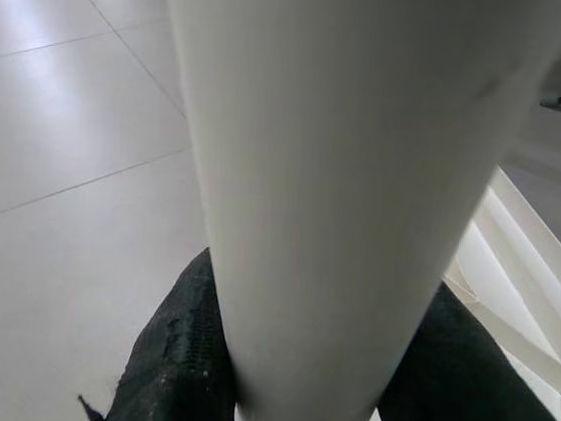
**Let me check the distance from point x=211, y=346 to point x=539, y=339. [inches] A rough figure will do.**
16

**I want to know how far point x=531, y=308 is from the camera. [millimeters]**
394

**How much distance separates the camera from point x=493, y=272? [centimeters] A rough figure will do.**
42

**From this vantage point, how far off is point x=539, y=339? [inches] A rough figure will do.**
15

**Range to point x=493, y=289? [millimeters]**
410

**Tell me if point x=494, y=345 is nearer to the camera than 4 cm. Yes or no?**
no

